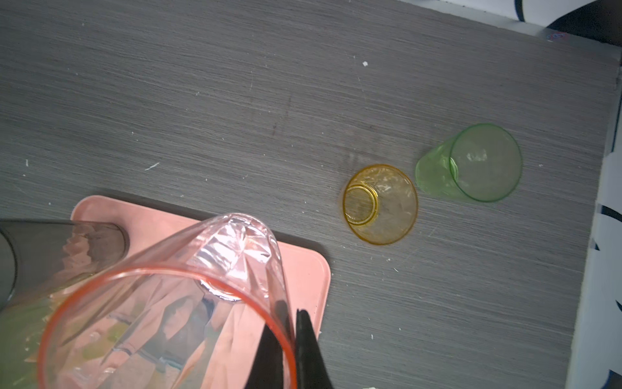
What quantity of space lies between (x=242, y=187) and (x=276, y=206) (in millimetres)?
58

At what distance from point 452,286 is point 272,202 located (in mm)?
294

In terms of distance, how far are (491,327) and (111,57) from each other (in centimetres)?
68.9

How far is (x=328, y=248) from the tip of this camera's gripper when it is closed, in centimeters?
23.6

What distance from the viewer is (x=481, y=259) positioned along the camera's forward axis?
1.071 ft

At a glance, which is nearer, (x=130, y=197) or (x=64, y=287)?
(x=64, y=287)

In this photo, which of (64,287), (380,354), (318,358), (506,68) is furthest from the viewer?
(506,68)

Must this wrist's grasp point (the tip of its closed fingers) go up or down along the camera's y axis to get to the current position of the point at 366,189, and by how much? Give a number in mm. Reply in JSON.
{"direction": "up", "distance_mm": 59}

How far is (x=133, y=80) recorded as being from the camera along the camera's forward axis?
33.2 cm

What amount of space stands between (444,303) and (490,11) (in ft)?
1.384

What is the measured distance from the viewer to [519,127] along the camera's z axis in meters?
0.337

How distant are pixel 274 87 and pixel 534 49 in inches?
16.35

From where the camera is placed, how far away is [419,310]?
32.2 cm

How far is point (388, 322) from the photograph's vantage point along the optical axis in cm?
32.1

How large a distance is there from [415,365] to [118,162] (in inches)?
20.63

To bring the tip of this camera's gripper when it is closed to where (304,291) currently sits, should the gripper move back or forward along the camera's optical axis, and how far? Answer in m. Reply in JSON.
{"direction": "forward", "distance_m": 0.225}

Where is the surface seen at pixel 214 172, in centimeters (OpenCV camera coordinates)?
(-12.8, -3.2, 32.8)

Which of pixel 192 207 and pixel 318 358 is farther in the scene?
pixel 192 207

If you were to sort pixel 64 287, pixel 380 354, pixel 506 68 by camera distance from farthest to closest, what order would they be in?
pixel 506 68
pixel 380 354
pixel 64 287

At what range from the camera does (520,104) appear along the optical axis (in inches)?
13.34

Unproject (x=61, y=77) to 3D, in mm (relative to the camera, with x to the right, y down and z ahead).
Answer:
(-363, -170, 331)

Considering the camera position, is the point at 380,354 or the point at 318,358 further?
the point at 380,354

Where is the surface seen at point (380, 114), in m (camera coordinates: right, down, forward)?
(0.124, -0.117, 0.334)

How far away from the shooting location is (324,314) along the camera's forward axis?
1.053 feet

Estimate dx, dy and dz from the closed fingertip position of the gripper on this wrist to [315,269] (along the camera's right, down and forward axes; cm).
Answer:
(2.5, 5.2, 22.7)

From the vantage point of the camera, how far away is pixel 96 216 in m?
0.319

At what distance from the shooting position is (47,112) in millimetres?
328
